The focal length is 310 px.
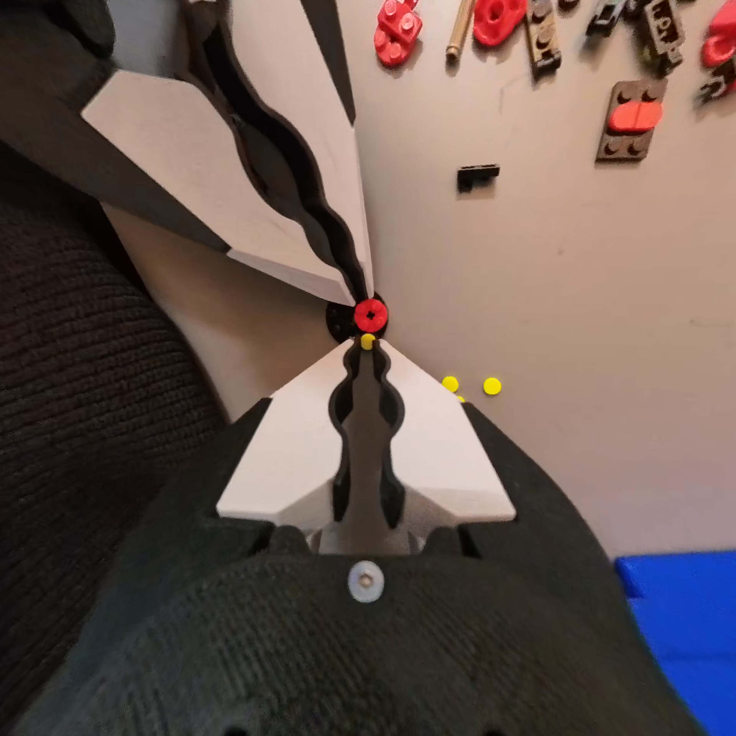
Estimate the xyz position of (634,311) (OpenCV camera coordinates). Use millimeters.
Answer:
(114, -24, 133)

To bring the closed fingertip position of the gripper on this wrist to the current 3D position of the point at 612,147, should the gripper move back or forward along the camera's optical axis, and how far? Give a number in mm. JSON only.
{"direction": "back", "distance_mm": 37}

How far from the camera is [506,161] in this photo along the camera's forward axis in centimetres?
12.8

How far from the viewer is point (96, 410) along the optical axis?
147 mm

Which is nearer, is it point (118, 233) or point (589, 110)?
point (589, 110)

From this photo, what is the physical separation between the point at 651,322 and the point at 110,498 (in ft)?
0.875

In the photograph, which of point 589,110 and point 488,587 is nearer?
point 488,587

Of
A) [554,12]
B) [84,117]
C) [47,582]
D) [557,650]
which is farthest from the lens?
[47,582]

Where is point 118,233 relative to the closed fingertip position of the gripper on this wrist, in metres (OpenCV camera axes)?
(-0.139, -0.061, 0.020)

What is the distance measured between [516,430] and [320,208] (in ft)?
0.446

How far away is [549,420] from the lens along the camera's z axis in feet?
0.499

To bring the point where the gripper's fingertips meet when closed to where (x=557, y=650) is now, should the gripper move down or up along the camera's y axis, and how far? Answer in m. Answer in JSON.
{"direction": "down", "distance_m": 0.054}

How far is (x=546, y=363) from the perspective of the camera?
14.5cm

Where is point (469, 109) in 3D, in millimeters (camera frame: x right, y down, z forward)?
(41, -105, 126)

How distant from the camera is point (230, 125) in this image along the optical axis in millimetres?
84

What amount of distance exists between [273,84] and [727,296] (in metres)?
0.182

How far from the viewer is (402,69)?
12.6 cm

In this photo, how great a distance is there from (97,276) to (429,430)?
0.175 m

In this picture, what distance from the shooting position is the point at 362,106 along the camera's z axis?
13.3 cm

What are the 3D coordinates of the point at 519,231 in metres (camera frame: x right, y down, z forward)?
(0.065, -0.059, 0.134)

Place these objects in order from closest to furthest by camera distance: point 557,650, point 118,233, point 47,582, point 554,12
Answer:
point 557,650, point 554,12, point 47,582, point 118,233

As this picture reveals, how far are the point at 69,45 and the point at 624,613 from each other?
146mm

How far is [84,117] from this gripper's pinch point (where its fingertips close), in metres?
0.113

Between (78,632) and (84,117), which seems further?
(78,632)

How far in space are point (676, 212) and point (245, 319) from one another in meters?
0.198

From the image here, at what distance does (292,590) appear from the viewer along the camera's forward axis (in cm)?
4.9

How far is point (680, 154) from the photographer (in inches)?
4.57
